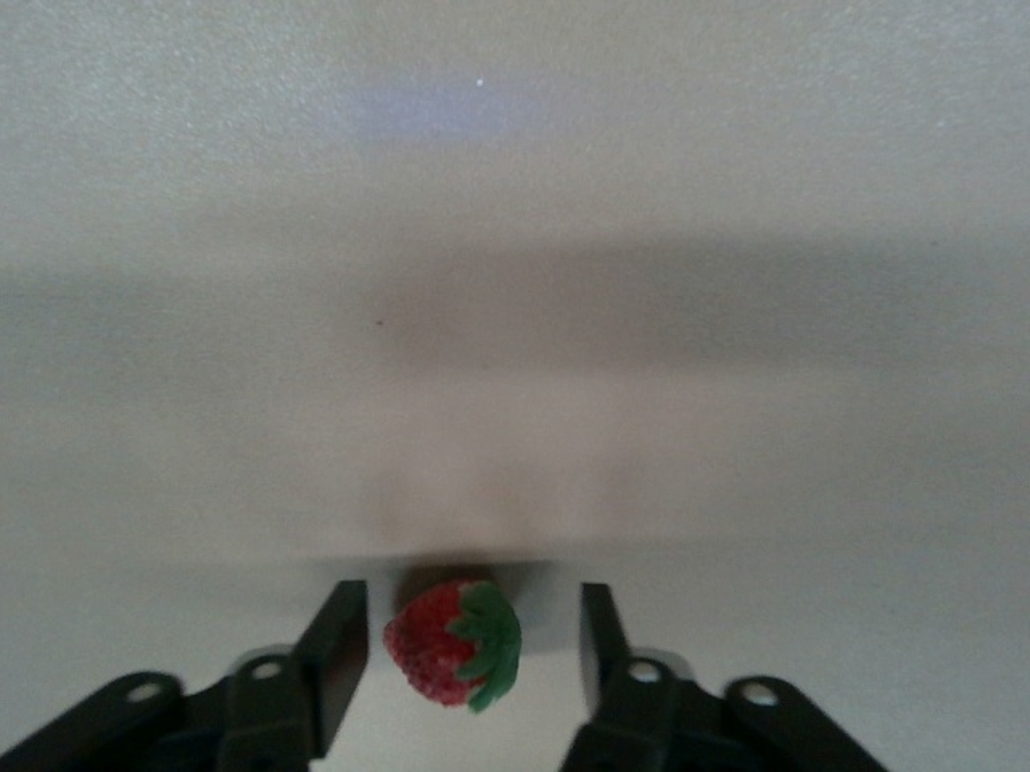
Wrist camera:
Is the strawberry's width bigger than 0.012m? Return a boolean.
true

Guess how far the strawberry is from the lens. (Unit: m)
about 0.150m

